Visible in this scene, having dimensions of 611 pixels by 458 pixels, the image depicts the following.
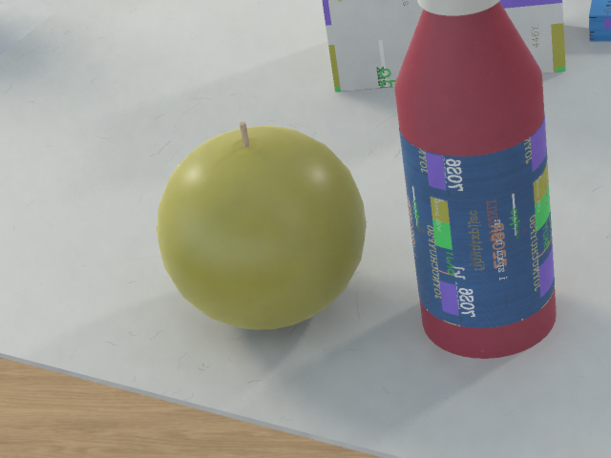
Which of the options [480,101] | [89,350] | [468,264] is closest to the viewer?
[480,101]

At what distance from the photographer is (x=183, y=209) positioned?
24.18 inches

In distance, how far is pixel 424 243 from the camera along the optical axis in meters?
0.60

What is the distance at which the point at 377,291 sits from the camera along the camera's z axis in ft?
2.17

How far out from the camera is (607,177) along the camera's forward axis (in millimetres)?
708

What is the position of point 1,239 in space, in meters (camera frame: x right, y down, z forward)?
(-0.139, 0.005, 0.732)

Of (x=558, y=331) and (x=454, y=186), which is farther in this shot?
(x=558, y=331)

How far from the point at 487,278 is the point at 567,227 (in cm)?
9.8

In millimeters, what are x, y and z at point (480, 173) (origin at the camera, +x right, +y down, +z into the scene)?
(62, -20, 569)

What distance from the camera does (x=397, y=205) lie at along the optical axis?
2.336ft

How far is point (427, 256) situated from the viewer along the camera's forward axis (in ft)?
1.98

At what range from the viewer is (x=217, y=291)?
613mm

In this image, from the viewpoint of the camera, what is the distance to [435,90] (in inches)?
21.98

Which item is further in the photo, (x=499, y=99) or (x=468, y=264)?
(x=468, y=264)

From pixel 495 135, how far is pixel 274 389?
0.14 m

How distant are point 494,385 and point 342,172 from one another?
102 millimetres

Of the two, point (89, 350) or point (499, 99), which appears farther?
point (89, 350)

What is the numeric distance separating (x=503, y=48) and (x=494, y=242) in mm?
74

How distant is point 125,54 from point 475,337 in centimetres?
33.3

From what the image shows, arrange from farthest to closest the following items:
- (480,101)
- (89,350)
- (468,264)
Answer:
1. (89,350)
2. (468,264)
3. (480,101)

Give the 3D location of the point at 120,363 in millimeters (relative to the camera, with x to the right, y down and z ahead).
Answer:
(-74, 54, 645)

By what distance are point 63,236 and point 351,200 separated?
166 millimetres

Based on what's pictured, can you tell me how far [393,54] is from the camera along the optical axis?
789 mm
